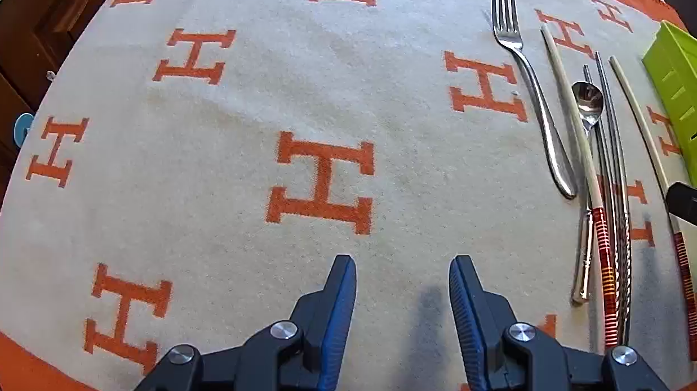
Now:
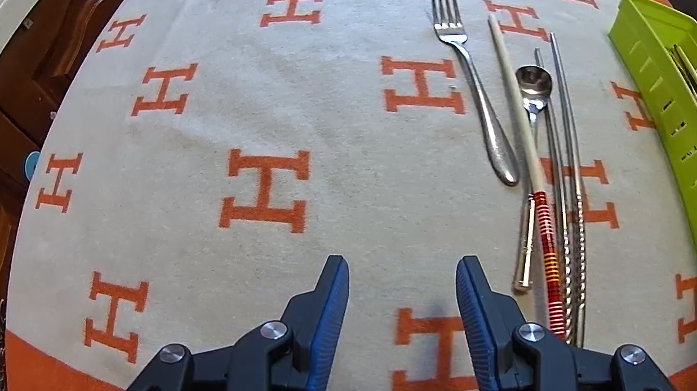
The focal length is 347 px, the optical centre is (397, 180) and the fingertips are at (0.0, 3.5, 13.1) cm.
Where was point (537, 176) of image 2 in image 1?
[596, 192]
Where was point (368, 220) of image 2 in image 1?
[438, 224]
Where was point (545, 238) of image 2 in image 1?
[603, 253]
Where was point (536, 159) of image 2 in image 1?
[594, 175]
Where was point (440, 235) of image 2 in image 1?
[507, 244]
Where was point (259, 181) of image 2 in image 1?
[316, 171]
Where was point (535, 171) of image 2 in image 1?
[593, 186]
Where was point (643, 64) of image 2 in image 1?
[676, 93]
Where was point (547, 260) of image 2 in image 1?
[605, 274]
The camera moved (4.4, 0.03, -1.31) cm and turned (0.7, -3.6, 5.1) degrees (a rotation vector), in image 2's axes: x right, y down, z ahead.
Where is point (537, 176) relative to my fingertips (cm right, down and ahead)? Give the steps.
In image 1: (596, 192)
Lens distortion: too large to triangulate
Estimated depth ≈ 16.9 cm
Right of the camera ≈ 7.3 cm
Down from the camera ≈ -0.2 cm
From the fingertips = (right, down, depth) - fingertips = (7.3, -0.2, 16.9) - (0.0, 3.5, 13.1) = (7.3, -3.7, 3.8) cm
Between the fingers? no
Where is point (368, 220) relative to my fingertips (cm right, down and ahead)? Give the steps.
In image 1: (438, 224)
Lens distortion: small
Without the rotation = (438, 224) rotated by (-0.7, 3.6, -5.1) degrees = (464, 224)
Parallax in x = 464 - 368 = 96 px
Pixels from centre = 464 - 397 = 67 px
Depth = (focal length · move right - pixels from centre · move ahead) / parallax = (347 · 4.4 - 67 · (-1.31)) / 96 = (1526.8 - (-87.77)) / 96 = 1614.57 / 96 = 16.8 cm
Right of the camera = (x - centre x) · depth / focal length = (368 - 397) · 16.8 / 347 = -1.4 cm
Down from the camera = (y - centre y) · depth / focal length = (220 - 180) · 16.8 / 347 = 1.9 cm
From the fingertips = (right, down, depth) - fingertips = (-1.4, 1.9, 16.8) - (0.0, 3.5, 13.1) = (-1.4, -1.6, 3.7) cm
Between the fingers? no
